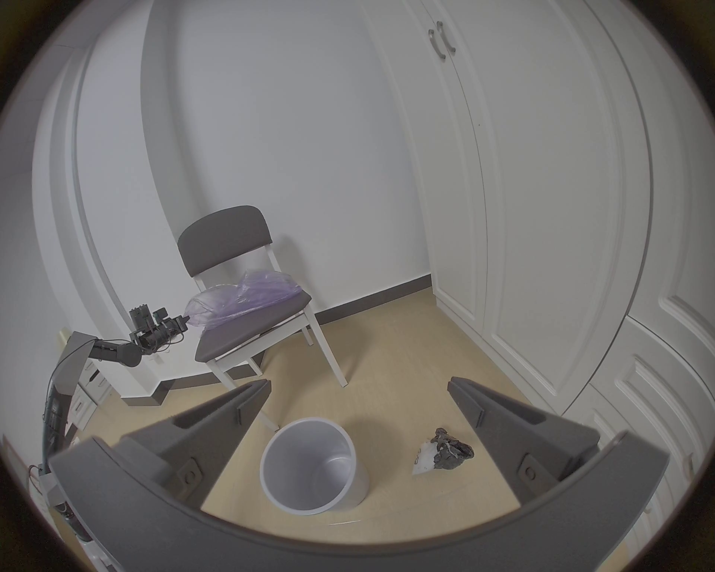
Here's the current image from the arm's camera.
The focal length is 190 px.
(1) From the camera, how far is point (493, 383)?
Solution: 56 centimetres
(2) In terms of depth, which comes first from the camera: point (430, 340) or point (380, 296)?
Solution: point (430, 340)
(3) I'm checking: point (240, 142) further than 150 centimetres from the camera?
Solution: no
